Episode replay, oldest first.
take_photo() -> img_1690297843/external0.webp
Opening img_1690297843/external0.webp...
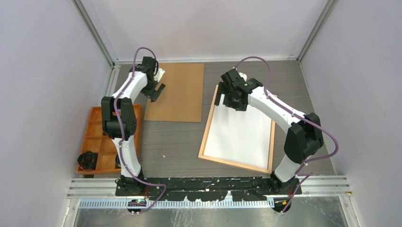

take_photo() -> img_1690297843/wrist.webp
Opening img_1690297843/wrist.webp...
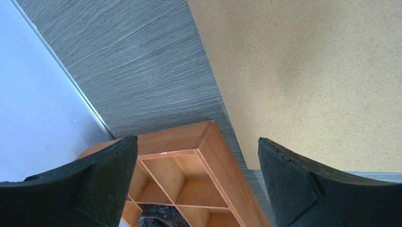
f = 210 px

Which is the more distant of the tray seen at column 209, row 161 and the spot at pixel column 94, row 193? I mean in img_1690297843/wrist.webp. The tray seen at column 209, row 161.
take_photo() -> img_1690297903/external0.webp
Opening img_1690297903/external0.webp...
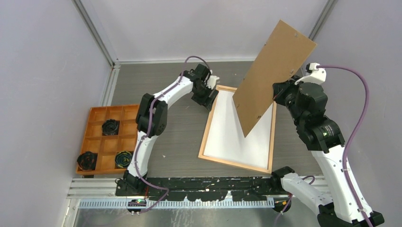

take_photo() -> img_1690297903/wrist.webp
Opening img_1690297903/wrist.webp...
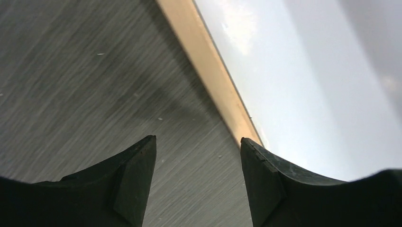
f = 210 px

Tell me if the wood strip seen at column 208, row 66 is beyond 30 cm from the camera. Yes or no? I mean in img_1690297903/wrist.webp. No
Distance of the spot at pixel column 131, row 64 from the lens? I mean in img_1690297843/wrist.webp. It's about 22.9 cm away.
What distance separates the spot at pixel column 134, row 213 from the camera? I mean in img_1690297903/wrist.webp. Approximately 10.2 cm.
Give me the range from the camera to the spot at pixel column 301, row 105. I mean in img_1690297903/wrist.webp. Looks like 19.2 cm.
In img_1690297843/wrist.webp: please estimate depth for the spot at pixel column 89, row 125 36.4 cm from the camera.
